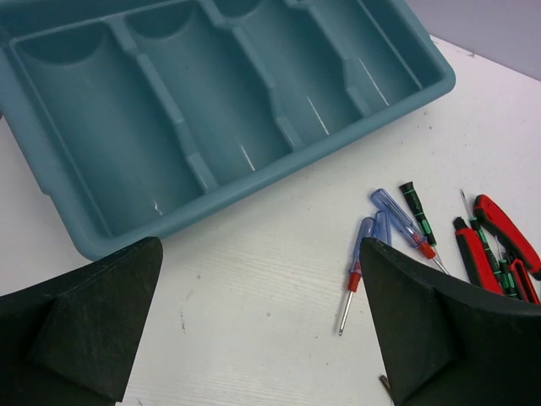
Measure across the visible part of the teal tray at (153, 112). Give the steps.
Physical size ≈ 36.5 cm
Edges: (12, 129), (375, 129)
Apparent size = 375 − 12 = 363 px
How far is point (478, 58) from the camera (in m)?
0.62
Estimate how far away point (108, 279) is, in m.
0.10
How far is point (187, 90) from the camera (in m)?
0.43
